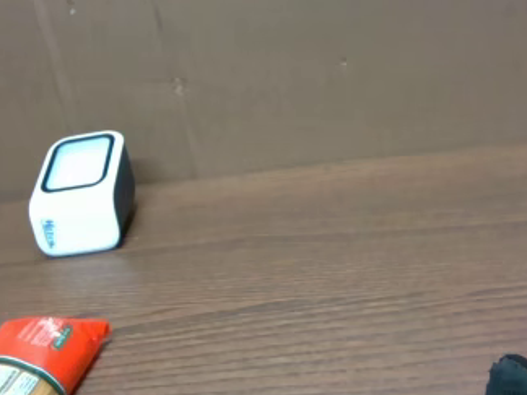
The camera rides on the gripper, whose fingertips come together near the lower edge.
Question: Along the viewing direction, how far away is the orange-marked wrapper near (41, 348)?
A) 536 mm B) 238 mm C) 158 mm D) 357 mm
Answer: D

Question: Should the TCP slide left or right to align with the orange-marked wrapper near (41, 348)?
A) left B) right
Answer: A

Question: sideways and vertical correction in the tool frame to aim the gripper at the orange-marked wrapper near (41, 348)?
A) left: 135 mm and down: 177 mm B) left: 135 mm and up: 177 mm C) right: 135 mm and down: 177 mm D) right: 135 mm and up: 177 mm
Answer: A

